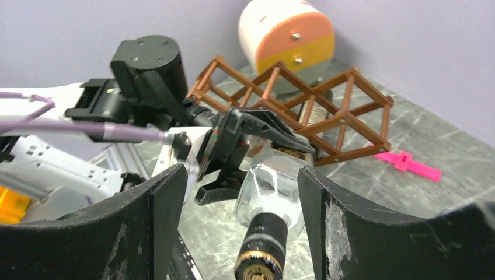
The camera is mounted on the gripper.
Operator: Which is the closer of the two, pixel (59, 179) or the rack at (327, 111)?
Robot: pixel (59, 179)
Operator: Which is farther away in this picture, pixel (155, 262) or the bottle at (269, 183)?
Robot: the bottle at (269, 183)
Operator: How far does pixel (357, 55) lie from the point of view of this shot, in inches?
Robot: 30.7 inches
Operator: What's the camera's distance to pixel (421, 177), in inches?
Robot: 22.8 inches
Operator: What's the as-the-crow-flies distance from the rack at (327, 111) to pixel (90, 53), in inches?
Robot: 24.1 inches
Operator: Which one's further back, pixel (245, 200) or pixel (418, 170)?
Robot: pixel (418, 170)
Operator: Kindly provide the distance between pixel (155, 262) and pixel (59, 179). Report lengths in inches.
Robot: 18.7 inches
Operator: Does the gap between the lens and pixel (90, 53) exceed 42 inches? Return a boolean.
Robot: false
